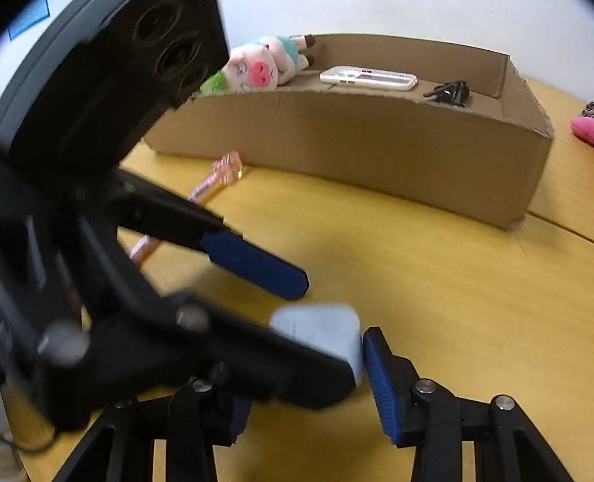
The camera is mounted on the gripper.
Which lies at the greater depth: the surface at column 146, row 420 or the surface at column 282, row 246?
surface at column 282, row 246
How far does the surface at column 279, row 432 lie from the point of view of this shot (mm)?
101
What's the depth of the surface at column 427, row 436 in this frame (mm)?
49
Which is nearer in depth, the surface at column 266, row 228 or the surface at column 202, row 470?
surface at column 202, row 470
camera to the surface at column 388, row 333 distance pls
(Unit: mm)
125
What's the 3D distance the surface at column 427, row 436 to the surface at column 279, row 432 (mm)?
76
